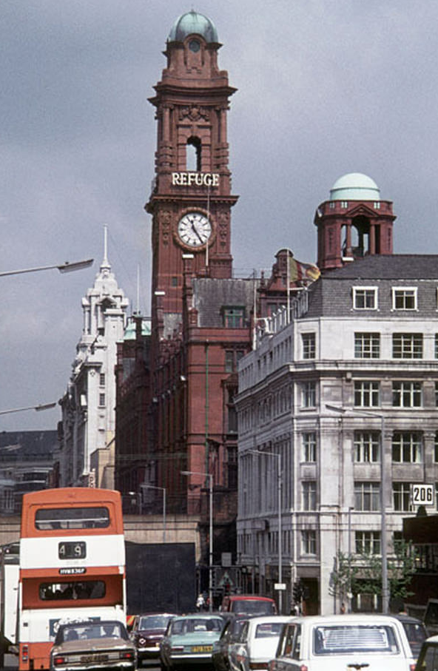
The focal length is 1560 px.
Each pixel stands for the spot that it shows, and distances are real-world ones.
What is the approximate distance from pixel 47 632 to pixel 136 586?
21.0 meters

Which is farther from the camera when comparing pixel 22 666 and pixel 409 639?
pixel 22 666

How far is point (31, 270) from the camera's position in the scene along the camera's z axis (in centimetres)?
4707

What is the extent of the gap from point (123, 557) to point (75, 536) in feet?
4.15

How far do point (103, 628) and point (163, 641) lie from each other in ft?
18.8

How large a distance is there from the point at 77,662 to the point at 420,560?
41.5 meters

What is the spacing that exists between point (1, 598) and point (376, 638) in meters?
31.9

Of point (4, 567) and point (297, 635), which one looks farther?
point (4, 567)

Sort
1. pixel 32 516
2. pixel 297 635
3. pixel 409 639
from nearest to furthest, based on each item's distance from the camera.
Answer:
pixel 297 635 → pixel 409 639 → pixel 32 516

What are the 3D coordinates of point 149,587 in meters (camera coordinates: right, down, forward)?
(-2.60, 9.46, 58.52)

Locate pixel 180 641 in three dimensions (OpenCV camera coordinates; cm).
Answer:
(-90, 724, 3686)

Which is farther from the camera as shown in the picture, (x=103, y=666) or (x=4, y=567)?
(x=4, y=567)

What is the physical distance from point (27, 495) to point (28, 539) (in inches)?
42.2

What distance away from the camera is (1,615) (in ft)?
166

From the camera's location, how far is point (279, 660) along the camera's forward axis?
21.7 m

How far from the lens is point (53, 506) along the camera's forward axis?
37.0m

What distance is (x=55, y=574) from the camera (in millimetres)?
36977

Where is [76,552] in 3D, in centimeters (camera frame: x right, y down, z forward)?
(-339, 516, 3699)

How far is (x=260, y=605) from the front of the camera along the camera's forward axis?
52.3 metres

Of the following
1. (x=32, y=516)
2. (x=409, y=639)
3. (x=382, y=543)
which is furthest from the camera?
(x=382, y=543)

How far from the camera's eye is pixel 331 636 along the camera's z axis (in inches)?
806

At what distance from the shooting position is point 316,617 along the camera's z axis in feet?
69.8

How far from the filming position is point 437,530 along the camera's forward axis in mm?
65942
